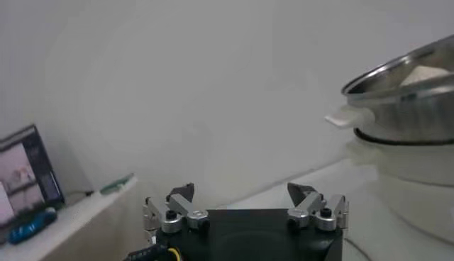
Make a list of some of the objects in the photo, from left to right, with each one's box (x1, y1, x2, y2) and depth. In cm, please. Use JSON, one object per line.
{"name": "black computer monitor", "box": [0, 125, 64, 227], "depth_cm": 65.5}
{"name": "blue tool", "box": [8, 207, 57, 245], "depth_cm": 43.9}
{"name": "green object", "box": [100, 173, 134, 195], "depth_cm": 53.4}
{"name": "metal steamer pot", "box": [326, 35, 454, 145], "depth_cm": 27.9}
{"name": "white electric cooker", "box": [326, 35, 454, 244], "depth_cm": 25.8}

